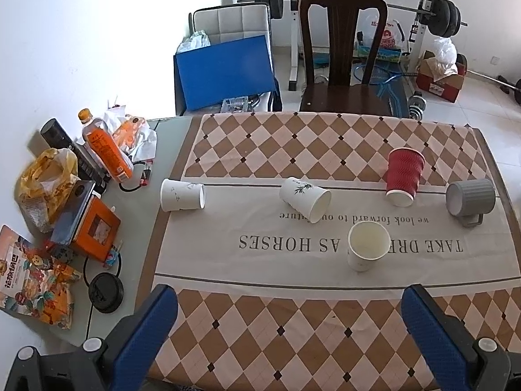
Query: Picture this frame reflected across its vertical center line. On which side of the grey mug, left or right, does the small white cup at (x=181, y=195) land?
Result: Right.
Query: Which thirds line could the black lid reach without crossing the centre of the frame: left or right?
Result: Left.
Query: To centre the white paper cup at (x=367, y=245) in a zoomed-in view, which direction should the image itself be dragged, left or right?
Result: Left.
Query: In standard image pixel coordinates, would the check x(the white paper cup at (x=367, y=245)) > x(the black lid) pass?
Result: Yes.
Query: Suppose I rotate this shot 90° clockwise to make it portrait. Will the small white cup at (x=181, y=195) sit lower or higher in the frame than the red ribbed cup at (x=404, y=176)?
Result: Higher.
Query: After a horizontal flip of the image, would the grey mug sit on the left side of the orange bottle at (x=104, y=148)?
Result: Yes.
